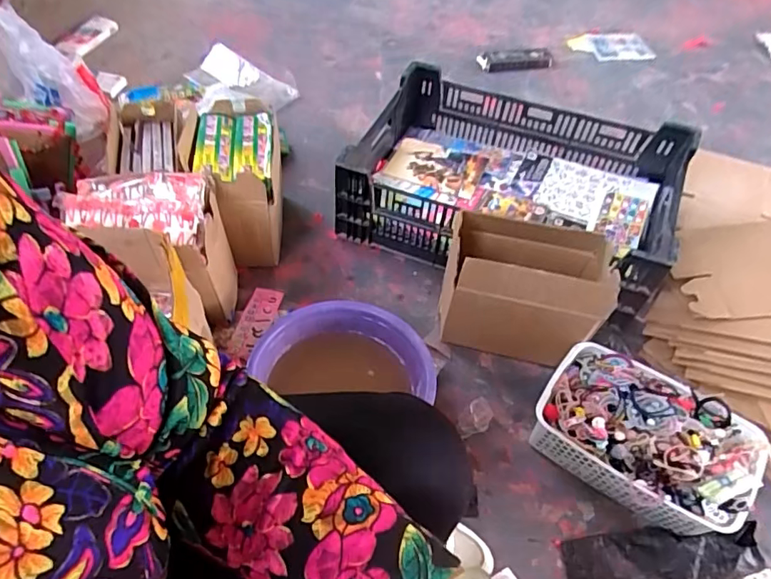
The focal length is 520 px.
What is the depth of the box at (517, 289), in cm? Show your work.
Edges: (443, 274), (615, 308)
Physical size: about 29.4 cm
Size in the image = sqrt((615 - 443)^2 + (308 - 274)^2) = 175 px
Depth = focal length * physical size / size in the image = 520 * 29.4 / 175 = 87.4 cm
